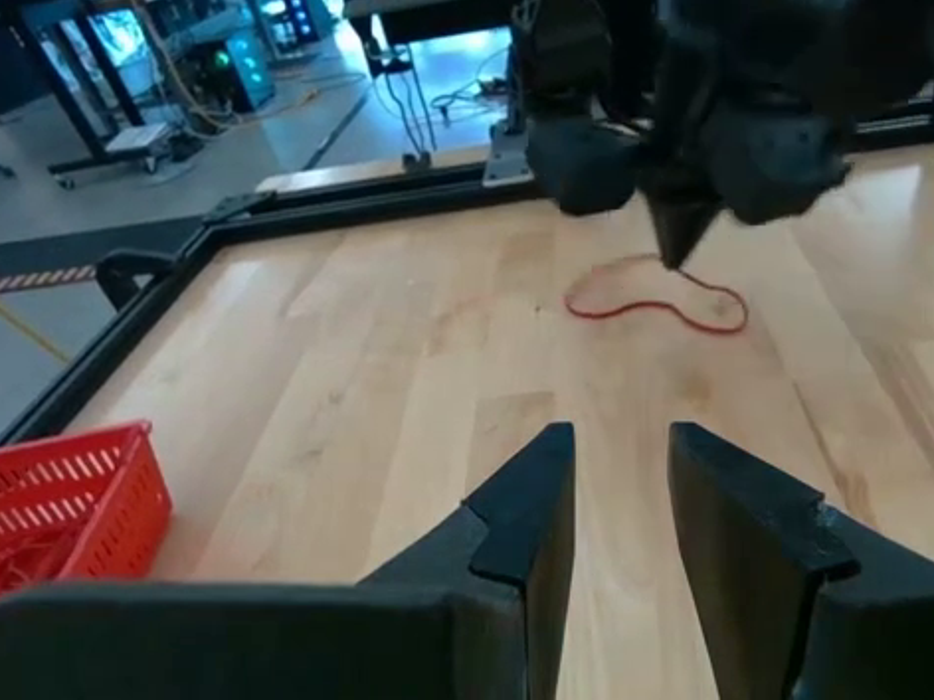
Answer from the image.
Euclidean distance to the red basket near (66,493) from fingertips:
0.377 m
